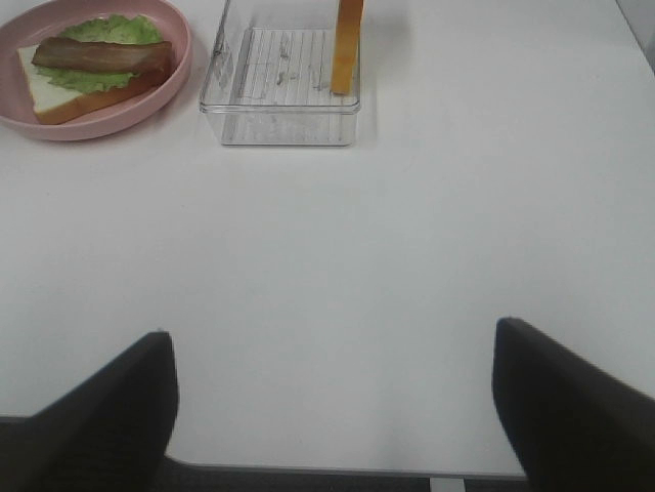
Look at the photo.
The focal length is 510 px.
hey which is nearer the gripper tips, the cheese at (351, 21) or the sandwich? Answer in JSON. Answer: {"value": "cheese"}
